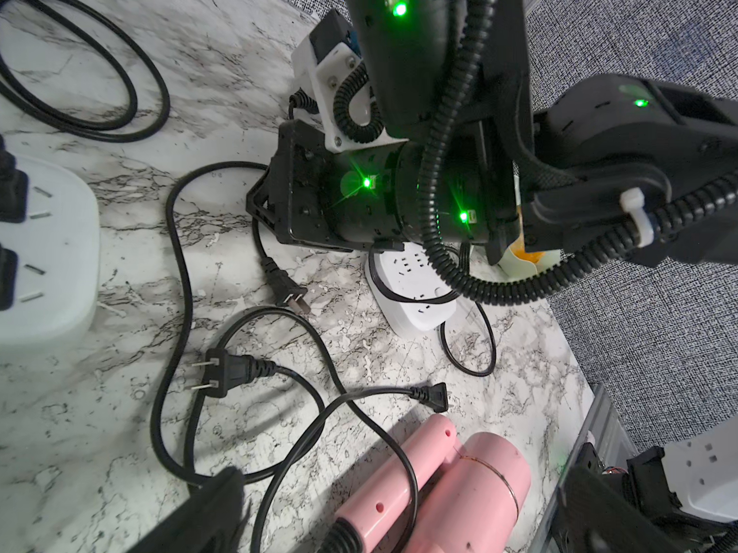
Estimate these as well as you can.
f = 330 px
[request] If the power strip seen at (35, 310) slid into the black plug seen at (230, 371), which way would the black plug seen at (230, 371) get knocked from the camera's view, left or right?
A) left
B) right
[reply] B
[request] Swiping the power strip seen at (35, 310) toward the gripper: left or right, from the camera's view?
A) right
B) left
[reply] A
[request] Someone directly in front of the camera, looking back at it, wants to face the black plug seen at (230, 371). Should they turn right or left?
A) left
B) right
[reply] B
